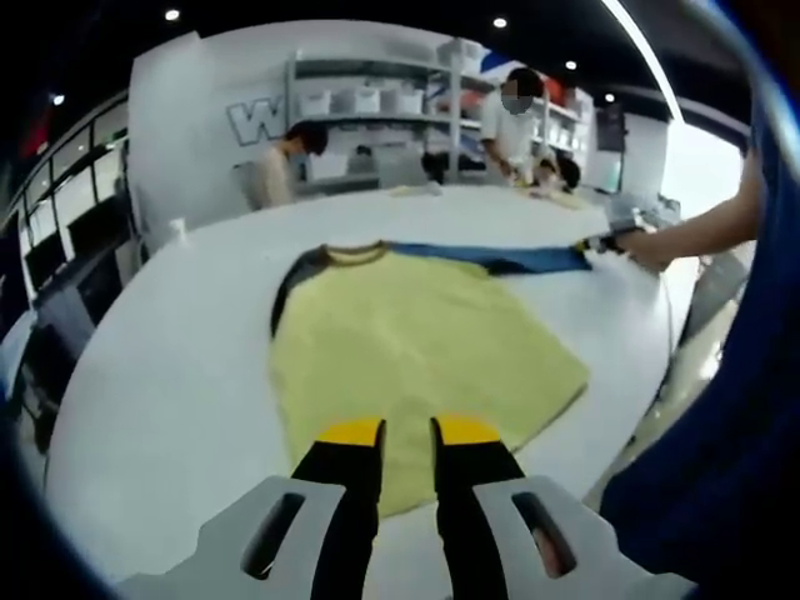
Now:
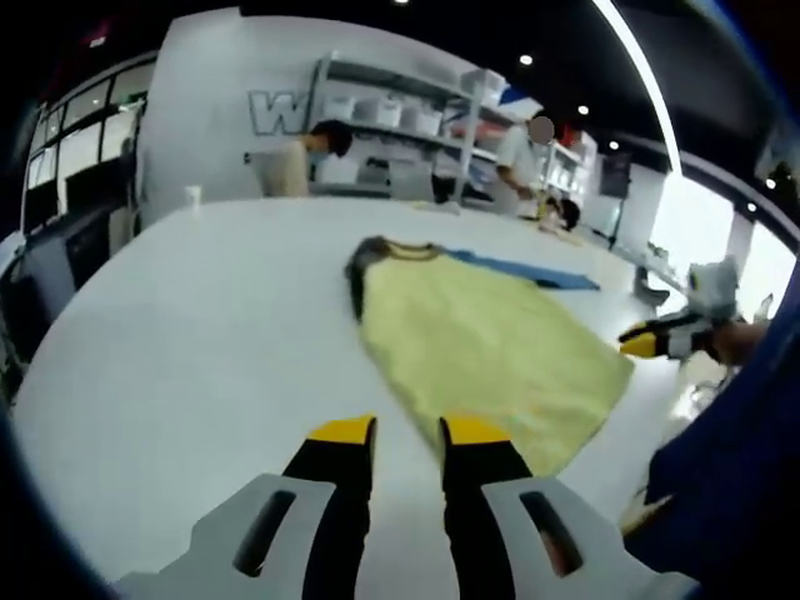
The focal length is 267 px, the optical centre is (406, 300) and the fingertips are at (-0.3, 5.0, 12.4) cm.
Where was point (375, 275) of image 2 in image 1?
[301, 294]
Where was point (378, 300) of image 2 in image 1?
[301, 321]
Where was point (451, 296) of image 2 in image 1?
[393, 301]
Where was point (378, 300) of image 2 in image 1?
[301, 321]
